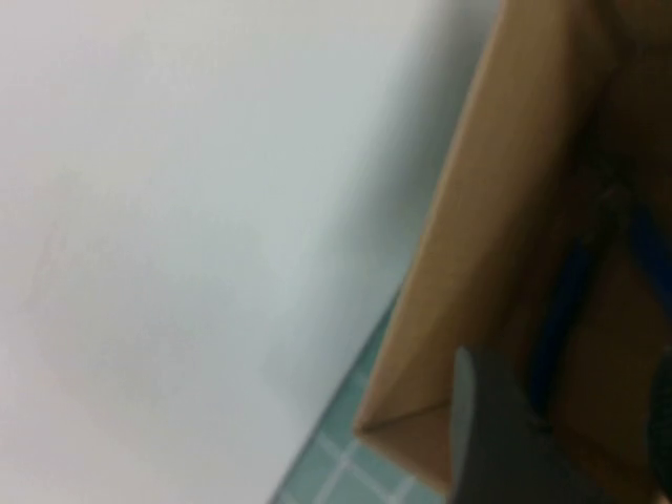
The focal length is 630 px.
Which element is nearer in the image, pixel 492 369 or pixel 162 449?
pixel 492 369

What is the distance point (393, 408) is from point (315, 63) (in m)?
0.181

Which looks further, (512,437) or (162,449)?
(162,449)

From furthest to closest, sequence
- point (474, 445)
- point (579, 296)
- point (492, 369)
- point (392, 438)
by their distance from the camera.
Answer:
point (579, 296) → point (392, 438) → point (492, 369) → point (474, 445)

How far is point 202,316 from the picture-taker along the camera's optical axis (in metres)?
0.341

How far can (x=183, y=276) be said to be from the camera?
0.321 meters

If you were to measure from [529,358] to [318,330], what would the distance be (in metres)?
0.135

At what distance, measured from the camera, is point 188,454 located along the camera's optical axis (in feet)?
1.240

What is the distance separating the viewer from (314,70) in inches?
12.88

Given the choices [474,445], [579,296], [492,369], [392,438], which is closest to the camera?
[474,445]

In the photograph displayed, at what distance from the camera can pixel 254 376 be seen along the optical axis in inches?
15.44

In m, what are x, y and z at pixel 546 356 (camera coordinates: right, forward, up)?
(0.116, 0.344, -0.052)

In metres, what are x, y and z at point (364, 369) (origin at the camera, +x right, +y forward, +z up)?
(0.023, 0.431, -0.074)

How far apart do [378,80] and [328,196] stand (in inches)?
2.80

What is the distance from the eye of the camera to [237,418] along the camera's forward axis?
0.398 metres

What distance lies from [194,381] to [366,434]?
15.7 cm

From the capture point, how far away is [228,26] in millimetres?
295

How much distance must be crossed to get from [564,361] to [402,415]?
13.2cm

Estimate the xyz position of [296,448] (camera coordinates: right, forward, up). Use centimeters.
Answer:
(-2.5, 45.7, -13.6)

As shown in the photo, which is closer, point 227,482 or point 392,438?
point 392,438

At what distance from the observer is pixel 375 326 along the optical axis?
0.426m

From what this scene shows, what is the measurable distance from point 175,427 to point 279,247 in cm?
11.7

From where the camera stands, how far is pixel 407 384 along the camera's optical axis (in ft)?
0.820
